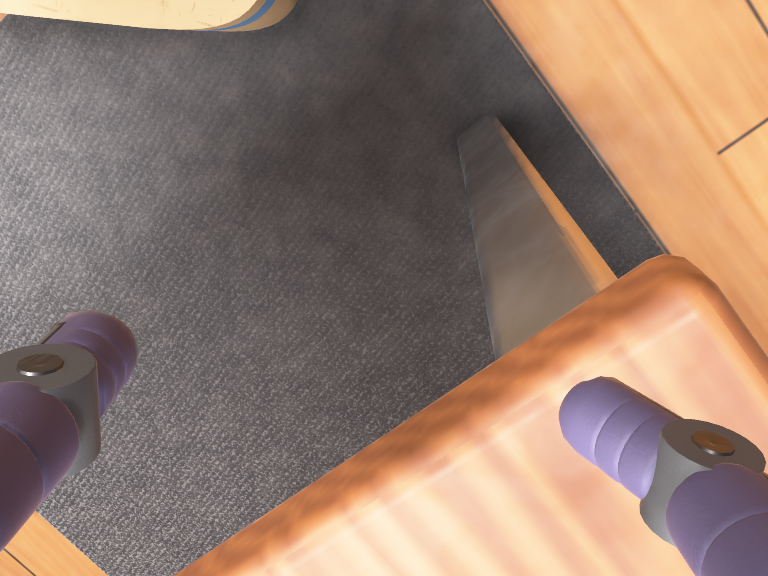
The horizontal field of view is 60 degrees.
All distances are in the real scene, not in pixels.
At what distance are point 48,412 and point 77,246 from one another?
958 mm

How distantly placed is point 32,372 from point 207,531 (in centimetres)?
112.8

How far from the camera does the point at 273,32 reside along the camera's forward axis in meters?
0.850

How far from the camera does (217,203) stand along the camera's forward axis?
93.4 cm

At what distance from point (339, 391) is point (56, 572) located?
0.662 metres

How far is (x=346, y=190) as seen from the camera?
2.996 ft

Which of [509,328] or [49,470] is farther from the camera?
[509,328]

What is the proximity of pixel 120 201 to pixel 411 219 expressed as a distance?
1.347 ft

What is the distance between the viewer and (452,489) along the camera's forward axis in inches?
7.97

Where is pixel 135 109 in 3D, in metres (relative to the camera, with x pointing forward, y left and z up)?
(0.897, 0.333, 0.239)

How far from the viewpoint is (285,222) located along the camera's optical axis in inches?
36.83

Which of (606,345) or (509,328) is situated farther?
(509,328)

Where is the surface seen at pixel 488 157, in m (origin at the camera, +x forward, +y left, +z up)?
(0.616, -0.096, 0.120)

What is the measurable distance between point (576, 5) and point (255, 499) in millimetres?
874

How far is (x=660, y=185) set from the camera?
2.926 feet

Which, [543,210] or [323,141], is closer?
[543,210]

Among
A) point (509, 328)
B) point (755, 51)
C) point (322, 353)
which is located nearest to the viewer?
point (509, 328)

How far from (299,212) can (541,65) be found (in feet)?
1.220

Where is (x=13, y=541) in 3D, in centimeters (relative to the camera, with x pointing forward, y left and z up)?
(119.4, 66.0, -45.2)

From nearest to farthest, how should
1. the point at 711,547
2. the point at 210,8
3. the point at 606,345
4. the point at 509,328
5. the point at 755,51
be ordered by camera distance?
the point at 711,547
the point at 606,345
the point at 509,328
the point at 210,8
the point at 755,51

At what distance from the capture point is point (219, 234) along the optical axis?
37.37 inches

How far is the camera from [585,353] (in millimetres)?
188

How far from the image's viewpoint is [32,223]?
0.966 m
